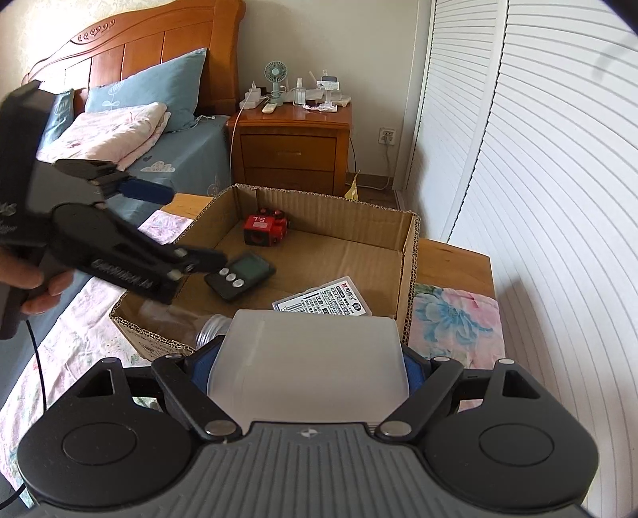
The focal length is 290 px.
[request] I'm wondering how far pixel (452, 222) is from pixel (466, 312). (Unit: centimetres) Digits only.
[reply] 49.8
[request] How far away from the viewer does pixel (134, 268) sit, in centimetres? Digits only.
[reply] 13.2
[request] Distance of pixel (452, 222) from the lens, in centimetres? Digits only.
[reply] 73.6
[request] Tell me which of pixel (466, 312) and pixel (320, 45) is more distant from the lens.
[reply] pixel (320, 45)
